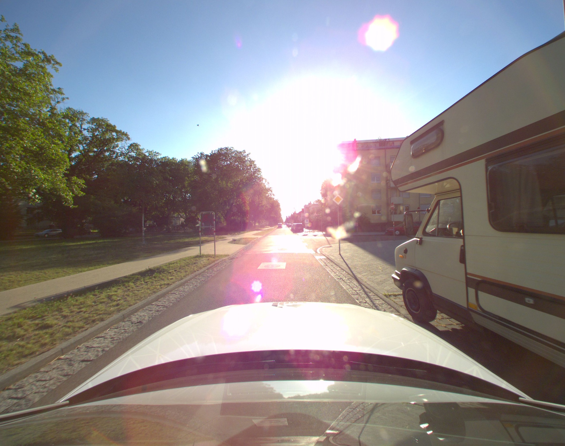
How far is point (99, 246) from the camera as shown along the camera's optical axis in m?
13.8

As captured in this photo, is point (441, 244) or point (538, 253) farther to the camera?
point (441, 244)

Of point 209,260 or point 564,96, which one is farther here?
point 209,260

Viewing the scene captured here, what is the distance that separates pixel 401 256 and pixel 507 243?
193 centimetres

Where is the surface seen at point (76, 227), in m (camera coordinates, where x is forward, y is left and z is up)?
(23.88, 23.69, -0.67)

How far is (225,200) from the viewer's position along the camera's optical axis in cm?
3298

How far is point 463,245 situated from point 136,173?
17.0 meters

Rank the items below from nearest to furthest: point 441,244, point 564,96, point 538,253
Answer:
point 564,96
point 538,253
point 441,244

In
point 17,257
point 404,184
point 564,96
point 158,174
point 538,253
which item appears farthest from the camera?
point 158,174

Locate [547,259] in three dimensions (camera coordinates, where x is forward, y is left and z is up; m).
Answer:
(1.50, -1.85, -0.26)

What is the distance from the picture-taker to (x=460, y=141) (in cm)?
219

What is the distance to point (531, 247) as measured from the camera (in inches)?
63.4

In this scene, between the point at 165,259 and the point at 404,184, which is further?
the point at 165,259

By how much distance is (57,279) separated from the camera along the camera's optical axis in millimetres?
5921

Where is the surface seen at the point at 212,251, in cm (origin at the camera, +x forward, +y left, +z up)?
(1245, 433, -175)

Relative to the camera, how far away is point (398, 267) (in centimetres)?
381

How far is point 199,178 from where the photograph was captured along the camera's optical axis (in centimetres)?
2802

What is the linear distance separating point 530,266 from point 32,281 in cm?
969

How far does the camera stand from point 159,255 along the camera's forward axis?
1057 cm

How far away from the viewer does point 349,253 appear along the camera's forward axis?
10742 mm

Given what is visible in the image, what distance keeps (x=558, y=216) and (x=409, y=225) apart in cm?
157

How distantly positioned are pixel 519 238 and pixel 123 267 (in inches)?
382

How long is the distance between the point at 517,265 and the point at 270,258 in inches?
339
